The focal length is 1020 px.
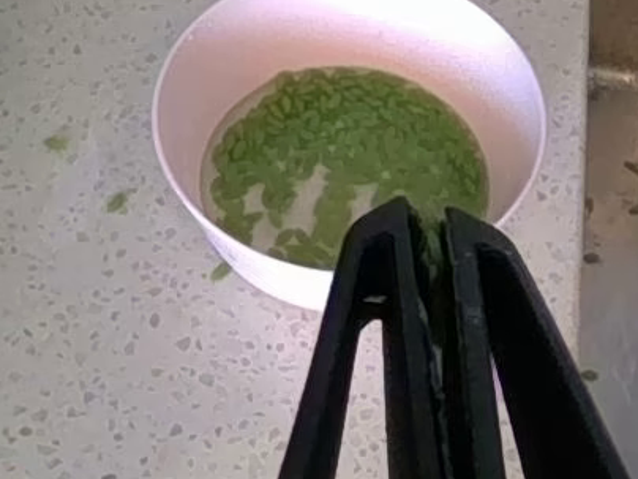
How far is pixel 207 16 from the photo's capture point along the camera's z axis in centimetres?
32.1

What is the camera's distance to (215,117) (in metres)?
0.34

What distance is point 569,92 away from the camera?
0.38m

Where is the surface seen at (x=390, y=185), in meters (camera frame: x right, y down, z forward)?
(0.024, -0.018, 0.340)

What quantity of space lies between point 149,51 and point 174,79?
0.244ft

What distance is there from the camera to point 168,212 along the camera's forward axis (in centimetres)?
35.0

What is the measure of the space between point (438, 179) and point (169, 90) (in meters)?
0.09

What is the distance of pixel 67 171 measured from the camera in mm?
359

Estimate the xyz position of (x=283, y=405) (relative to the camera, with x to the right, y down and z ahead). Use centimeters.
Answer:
(-1.1, 5.2, 31.4)

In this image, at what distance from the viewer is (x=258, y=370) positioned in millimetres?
320

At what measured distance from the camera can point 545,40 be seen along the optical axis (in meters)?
0.39

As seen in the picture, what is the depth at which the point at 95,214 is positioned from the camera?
0.35 m

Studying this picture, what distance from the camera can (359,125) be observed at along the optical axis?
0.35 metres

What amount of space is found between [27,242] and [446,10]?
15.9cm

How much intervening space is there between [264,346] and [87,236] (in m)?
0.07

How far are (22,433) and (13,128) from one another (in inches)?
4.60

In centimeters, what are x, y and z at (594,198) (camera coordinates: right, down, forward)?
(16.7, -2.5, 61.1)

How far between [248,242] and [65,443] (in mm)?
85
